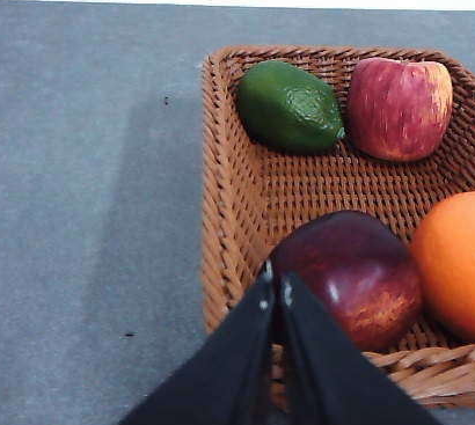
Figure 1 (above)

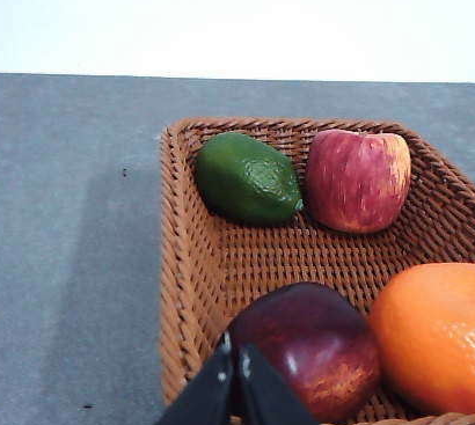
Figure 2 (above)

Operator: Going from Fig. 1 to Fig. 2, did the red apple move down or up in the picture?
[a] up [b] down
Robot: b
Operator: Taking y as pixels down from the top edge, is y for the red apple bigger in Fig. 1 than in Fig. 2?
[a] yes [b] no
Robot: b
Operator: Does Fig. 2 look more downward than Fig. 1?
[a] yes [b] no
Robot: b
